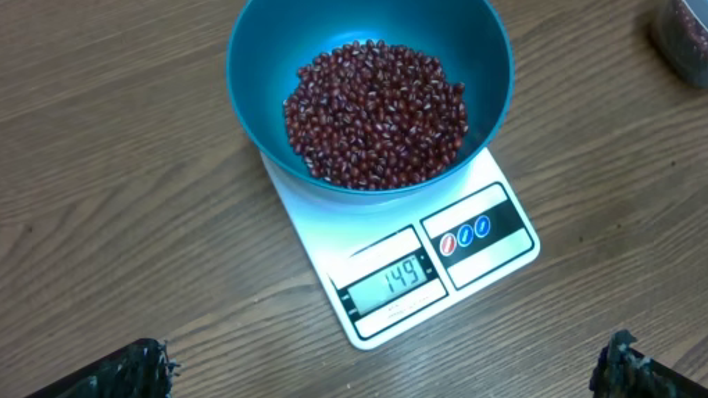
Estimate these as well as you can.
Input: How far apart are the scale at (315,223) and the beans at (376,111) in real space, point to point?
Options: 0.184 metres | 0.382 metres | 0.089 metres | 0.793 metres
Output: 0.089 metres
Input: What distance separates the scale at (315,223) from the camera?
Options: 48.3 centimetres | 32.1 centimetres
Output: 32.1 centimetres
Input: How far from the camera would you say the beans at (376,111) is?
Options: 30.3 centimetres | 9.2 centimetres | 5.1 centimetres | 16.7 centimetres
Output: 30.3 centimetres
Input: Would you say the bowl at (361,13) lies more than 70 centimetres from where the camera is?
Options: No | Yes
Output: No
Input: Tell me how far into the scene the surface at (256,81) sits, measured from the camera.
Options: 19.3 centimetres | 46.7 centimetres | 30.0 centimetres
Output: 30.0 centimetres
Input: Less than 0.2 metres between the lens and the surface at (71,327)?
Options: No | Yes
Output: No
